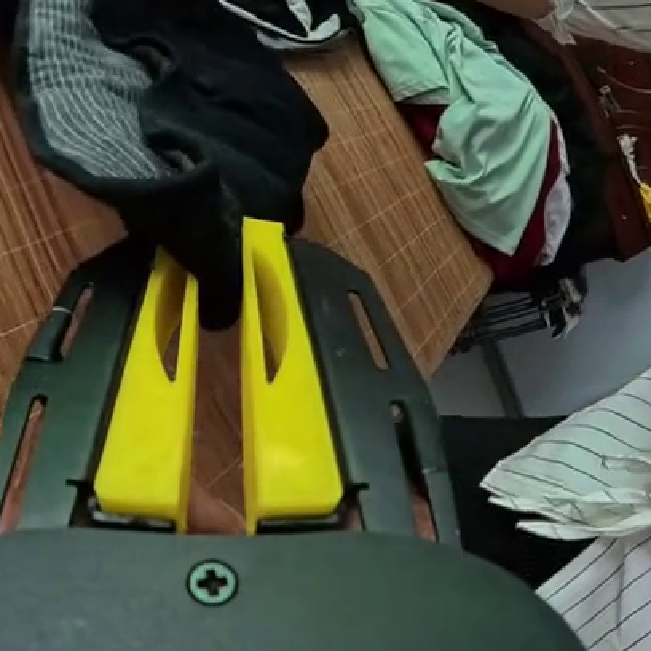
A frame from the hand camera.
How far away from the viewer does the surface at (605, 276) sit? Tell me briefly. The camera is 181.5 centimeters from the surface at (605, 276).
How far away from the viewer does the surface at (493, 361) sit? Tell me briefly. The camera is 233.4 centimeters from the surface at (493, 361).
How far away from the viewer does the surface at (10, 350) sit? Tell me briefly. The camera is 32.2 centimeters from the surface at (10, 350).
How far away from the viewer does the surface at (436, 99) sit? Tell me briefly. The camera is 88.3 centimeters from the surface at (436, 99).
